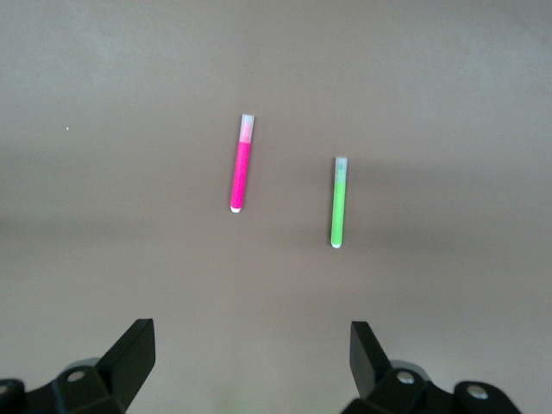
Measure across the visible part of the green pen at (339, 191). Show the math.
Physical size ≈ 13.2 cm
Edge pixels: (336, 248), (341, 157)
Size in the image = √((341 - 336)² + (248 - 157)²) = 91 px
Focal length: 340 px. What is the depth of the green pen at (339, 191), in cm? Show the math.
Depth = focal length · physical size / size in the image = 340 · 13.2 / 91 = 49.3 cm
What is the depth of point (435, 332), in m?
0.553
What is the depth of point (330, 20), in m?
0.409
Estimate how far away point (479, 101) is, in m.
0.446
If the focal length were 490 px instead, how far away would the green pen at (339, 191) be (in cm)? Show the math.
Depth = focal length · physical size / size in the image = 490 · 13.2 / 91 = 71.1 cm
